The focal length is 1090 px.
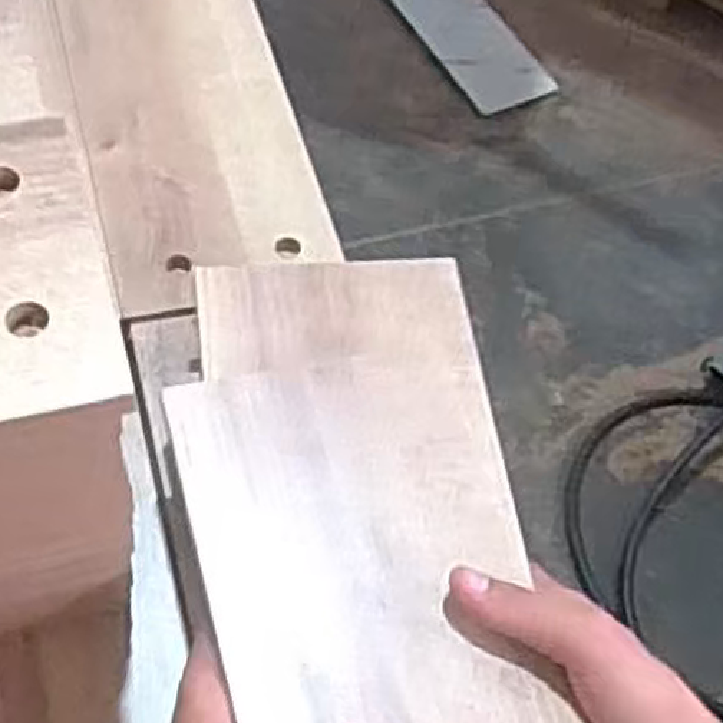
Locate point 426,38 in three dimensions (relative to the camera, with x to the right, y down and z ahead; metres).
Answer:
(0.116, -0.609, 2.117)

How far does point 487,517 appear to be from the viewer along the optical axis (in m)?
0.473

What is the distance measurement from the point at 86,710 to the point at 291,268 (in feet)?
0.762

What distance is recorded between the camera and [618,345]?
5.912 ft

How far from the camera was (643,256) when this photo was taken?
1885 mm

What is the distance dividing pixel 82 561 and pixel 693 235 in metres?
1.624

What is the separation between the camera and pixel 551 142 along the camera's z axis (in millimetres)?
1975

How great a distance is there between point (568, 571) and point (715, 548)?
0.216m

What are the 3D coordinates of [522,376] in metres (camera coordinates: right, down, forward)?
(0.244, 0.025, 1.738)

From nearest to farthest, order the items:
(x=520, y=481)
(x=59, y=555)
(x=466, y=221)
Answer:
1. (x=59, y=555)
2. (x=520, y=481)
3. (x=466, y=221)

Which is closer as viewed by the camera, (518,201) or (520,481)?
(520,481)

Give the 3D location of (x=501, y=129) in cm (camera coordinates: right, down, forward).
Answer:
(23.7, -40.3, 197.6)

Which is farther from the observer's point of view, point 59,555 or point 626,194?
point 626,194

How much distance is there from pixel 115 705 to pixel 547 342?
1.364m

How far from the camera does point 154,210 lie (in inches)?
24.75

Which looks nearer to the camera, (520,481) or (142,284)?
(142,284)

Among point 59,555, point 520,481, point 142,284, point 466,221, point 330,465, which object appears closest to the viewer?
point 59,555

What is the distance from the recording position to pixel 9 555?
41.5cm

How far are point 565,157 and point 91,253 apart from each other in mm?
1677

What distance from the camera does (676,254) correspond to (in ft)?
6.174

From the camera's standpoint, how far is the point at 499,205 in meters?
1.918

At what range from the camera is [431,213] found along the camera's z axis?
6.205ft
